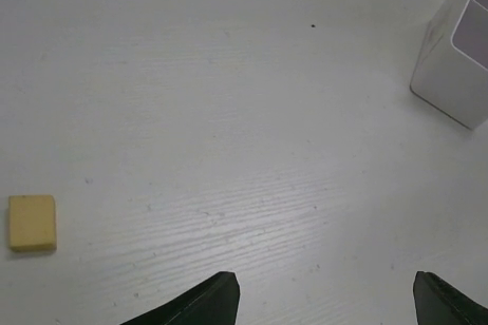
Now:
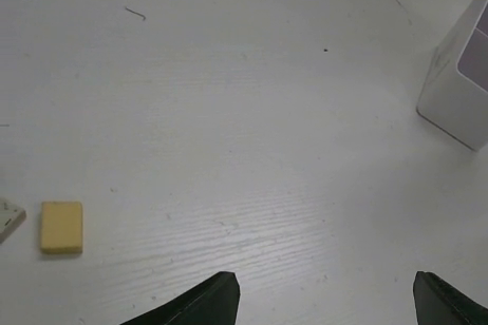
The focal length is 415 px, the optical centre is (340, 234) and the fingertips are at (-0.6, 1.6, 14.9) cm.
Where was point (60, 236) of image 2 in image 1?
[32, 232]
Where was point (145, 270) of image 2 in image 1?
[126, 266]
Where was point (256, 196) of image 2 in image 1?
[242, 184]
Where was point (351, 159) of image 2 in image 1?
[342, 142]
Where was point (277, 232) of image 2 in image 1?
[266, 221]
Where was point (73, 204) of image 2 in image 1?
[44, 198]
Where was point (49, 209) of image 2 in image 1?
[17, 204]
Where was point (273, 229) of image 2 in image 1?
[261, 218]
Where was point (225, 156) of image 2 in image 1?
[209, 142]
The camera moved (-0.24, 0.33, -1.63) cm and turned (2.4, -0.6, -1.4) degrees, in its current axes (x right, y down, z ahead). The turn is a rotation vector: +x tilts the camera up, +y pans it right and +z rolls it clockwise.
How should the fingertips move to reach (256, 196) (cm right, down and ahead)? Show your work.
Same point in image 1: (242, 184)
Lens distortion: small
With the camera's turn undone = (242, 184) rotated by (-2.4, 0.6, 1.4) degrees = (248, 199)
Parallax in x = 248 - 256 = -8 px, too small to triangulate
Estimated depth: about 34.1 cm
Right of the camera = (x - centre x) * depth / focal length = (256 - 340) * 34.1 / 415 = -6.9 cm
Down from the camera = (y - centre y) * depth / focal length = (196 - 234) * 34.1 / 415 = -3.1 cm
From the fingertips = (right, down, depth) - fingertips = (-6.9, -3.1, 34.1) - (-0.6, 1.6, 14.9) = (-6.3, -4.7, 19.2) cm
Between the fingers? no
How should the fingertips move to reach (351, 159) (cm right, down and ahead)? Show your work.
Same point in image 1: (342, 142)
Lens distortion: small
With the camera's turn undone = (342, 142) rotated by (-2.4, 0.6, 1.4) degrees = (348, 160)
Parallax in x = 348 - 351 = -3 px, too small to triangulate
Estimated depth: about 40.0 cm
Right of the camera = (x - centre x) * depth / focal length = (351 - 340) * 40.0 / 415 = 1.1 cm
Down from the camera = (y - centre y) * depth / focal length = (159 - 234) * 40.0 / 415 = -7.2 cm
From the fingertips = (right, down, depth) - fingertips = (1.1, -7.2, 40.0) - (-0.6, 1.6, 14.9) = (1.7, -8.8, 25.1) cm
Between the fingers? no
